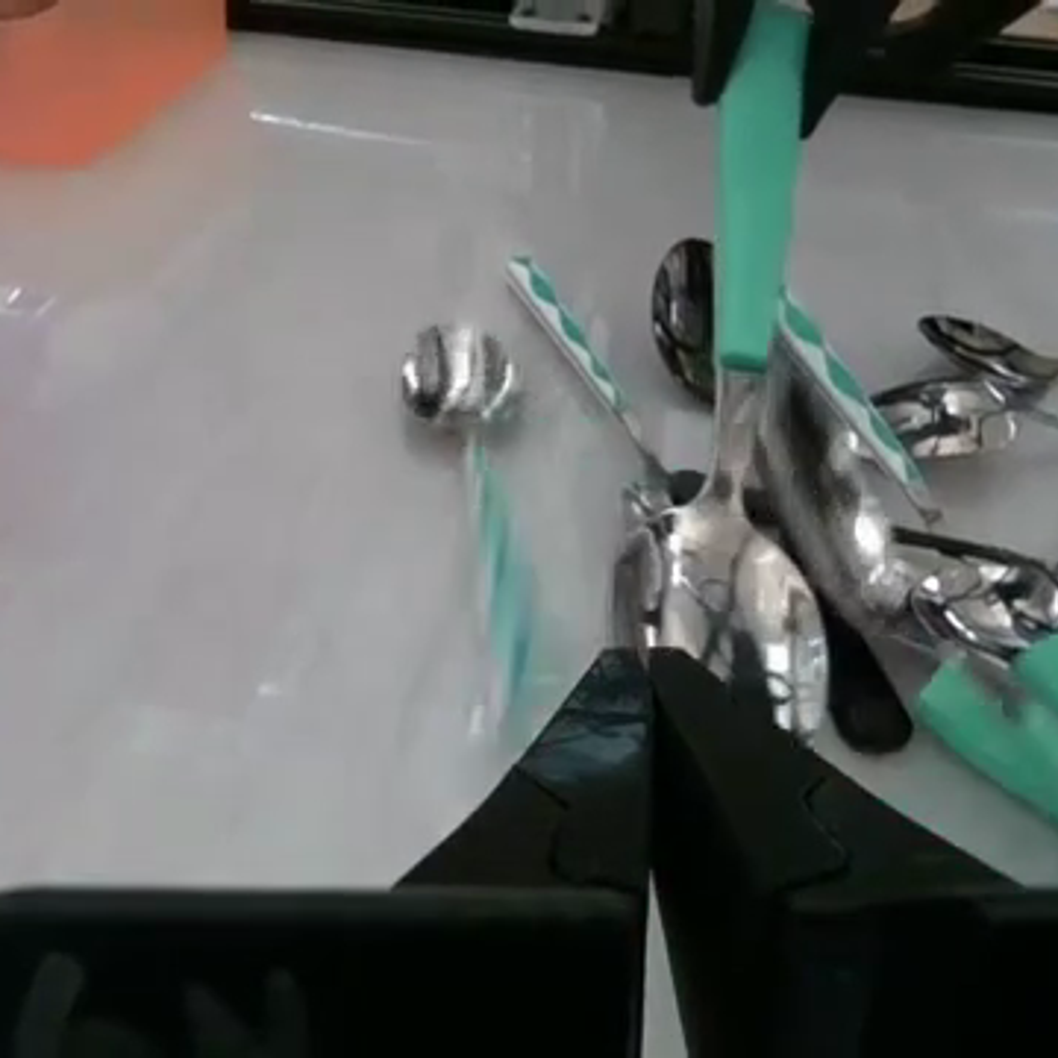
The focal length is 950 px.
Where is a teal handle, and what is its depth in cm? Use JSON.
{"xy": [756, 166], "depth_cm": 19.8}
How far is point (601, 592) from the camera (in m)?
0.277
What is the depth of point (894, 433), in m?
0.315
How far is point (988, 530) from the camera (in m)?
0.296
